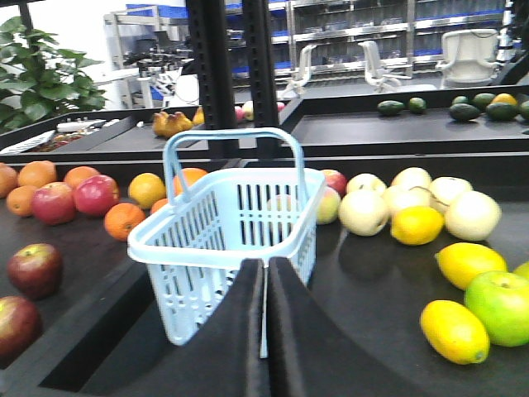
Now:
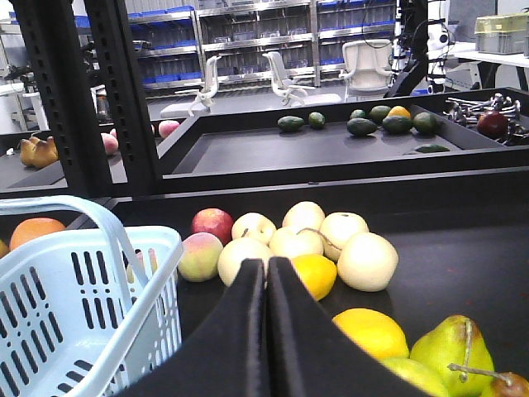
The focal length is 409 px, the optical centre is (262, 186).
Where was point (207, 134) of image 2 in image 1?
[308, 116]
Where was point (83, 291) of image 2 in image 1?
[241, 215]
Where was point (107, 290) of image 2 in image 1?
[260, 215]
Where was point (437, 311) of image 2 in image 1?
out of view
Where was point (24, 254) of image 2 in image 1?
[207, 181]
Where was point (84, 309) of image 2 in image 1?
[241, 228]
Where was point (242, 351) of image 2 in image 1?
on the gripper
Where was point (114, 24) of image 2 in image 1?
[259, 13]
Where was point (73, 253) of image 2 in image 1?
[238, 185]
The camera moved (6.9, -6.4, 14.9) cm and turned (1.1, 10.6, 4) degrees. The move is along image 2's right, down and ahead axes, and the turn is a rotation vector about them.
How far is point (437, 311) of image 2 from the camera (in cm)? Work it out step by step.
Same point in image 1: out of view, so can't triangulate
Depth ~ 52.7 cm
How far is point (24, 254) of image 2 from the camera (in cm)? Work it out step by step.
Same point in image 1: (207, 181)
Lens distortion: small
Corrected for the turn = (207, 181) rotated by (-1.1, -10.6, -4) degrees = (127, 196)
Disparity in x = 127 - 24 = 103 px
Pixels from centre = 127 - 262 = -135 px
Depth = (focal length * move right - pixels from centre * move ahead) / disparity = (409 * 6.9 - (-135) * 14.9) / 103 = (2822.1 - (-2011.5)) / 103 = 4833.6 / 103 = 46.9 cm
